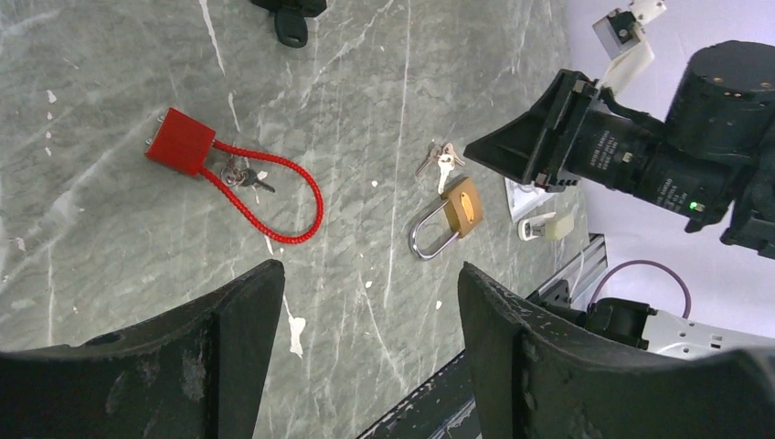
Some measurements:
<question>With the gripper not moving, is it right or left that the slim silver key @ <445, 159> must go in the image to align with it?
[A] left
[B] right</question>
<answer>A</answer>
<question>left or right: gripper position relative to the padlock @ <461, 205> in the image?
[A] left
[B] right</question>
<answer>A</answer>
